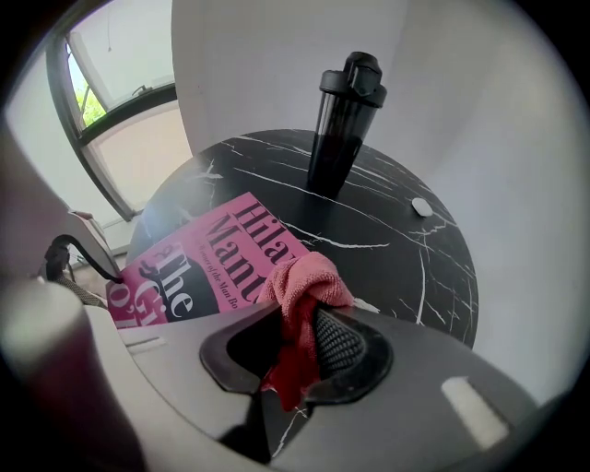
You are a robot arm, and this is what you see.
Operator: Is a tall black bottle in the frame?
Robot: yes
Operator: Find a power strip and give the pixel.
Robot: no power strip in view
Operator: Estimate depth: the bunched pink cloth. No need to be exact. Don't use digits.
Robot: ninety millimetres
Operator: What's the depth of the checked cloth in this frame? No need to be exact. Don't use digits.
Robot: not in view
